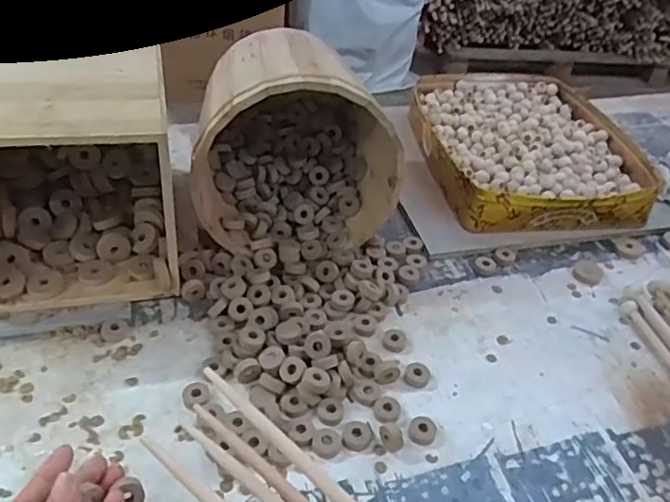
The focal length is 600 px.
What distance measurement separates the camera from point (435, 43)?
2471 millimetres

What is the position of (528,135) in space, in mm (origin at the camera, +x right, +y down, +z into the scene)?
(284, -169, 880)

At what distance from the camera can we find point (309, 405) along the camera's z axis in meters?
0.556

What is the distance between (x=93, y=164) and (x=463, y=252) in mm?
458

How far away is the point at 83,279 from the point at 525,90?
755 millimetres

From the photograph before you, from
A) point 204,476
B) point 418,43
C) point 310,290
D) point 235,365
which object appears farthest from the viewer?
point 418,43

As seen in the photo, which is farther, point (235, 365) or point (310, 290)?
point (310, 290)

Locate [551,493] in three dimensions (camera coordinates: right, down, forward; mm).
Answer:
(186, 208, 516)

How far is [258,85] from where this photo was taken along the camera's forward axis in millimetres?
593

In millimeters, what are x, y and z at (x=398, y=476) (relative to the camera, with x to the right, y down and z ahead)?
(55, 194, 518)

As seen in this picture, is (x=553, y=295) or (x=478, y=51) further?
(x=478, y=51)

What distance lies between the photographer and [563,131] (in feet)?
2.963

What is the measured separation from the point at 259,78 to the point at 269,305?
0.770ft

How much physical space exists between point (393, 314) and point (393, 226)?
16.6cm

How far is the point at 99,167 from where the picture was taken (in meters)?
0.703

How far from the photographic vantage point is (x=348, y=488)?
506mm

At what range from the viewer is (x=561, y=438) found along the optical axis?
559 mm

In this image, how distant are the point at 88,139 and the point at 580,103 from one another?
2.557 feet

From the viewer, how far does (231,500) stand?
48.3 cm

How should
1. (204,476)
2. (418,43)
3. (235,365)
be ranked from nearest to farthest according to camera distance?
(204,476) → (235,365) → (418,43)

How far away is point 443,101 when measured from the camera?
3.215ft

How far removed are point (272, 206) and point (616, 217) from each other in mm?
450

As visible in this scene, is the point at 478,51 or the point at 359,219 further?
the point at 478,51
